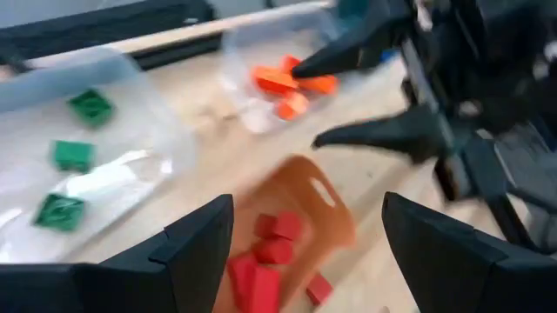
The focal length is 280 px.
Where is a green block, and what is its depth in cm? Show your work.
Location: (61, 214)
Edge pixels: (56, 228), (64, 196)
Span in the image = √((64 − 56)² + (228 − 196)²) = 33 px
True span ≈ 3.2 cm
Depth = focal length × true span / span in the image = 280 × 3.2 / 33 = 27.2 cm
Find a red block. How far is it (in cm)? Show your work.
Location: (319, 288)
Edge pixels: (310, 297), (326, 281)
Span in the image = √((326 − 310)² + (297 − 281)²) = 23 px
True span ≈ 3.3 cm
Depth = focal length × true span / span in the image = 280 × 3.3 / 23 = 40.2 cm
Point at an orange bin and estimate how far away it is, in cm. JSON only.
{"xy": [297, 189], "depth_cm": 41.5}
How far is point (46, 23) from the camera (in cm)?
55.4
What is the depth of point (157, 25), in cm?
66.1
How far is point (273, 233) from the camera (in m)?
0.341
